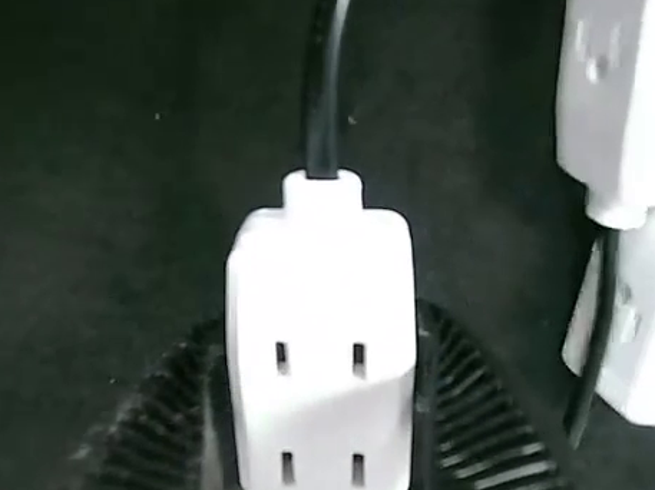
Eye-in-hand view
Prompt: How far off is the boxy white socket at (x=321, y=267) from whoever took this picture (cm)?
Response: It's about 10.4 cm away.

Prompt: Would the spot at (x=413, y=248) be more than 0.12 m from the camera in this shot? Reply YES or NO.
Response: YES

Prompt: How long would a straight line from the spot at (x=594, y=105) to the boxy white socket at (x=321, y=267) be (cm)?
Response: 6.7 cm or so.

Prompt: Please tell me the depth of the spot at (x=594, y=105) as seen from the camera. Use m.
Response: The spot at (x=594, y=105) sits about 0.129 m away.

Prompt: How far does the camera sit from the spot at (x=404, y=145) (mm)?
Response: Somewhere near 141 mm.

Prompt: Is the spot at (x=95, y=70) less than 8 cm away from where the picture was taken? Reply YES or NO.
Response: NO

